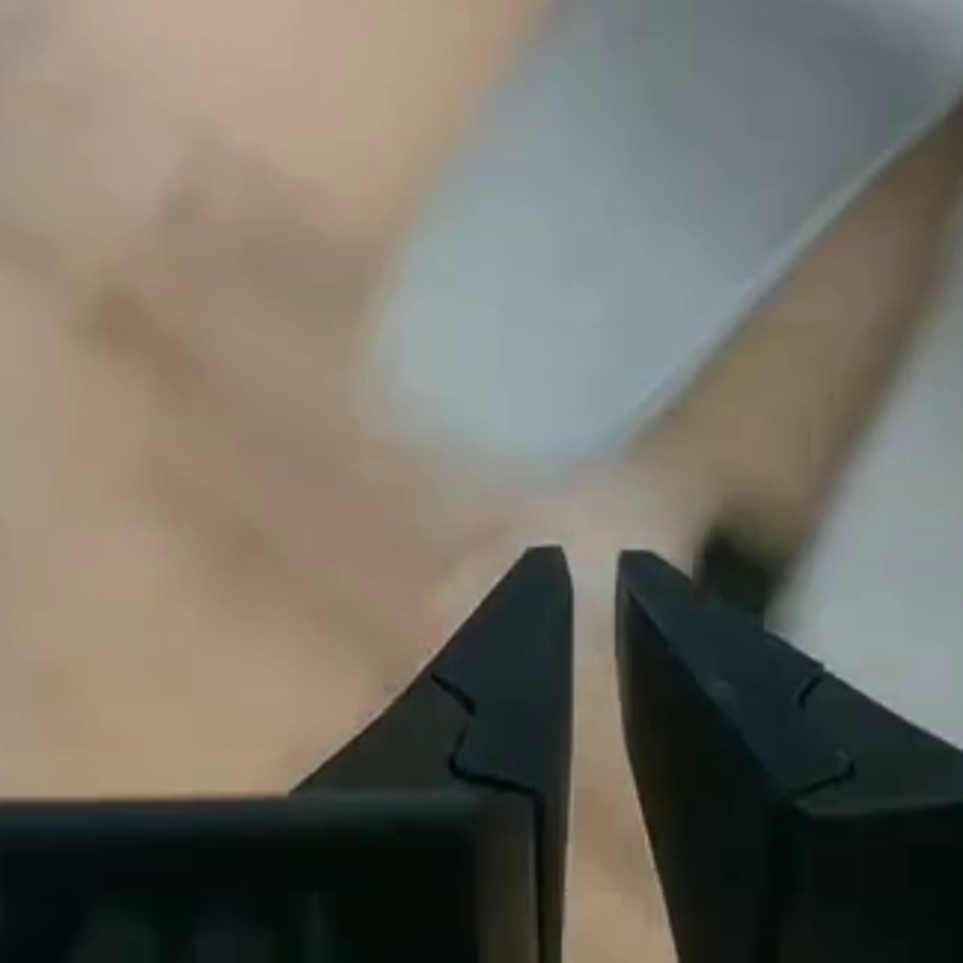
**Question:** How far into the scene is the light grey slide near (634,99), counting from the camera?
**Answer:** 36.9 centimetres

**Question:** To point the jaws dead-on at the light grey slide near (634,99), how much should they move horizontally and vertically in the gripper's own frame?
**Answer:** right by 3.2 centimetres, up by 4.4 centimetres

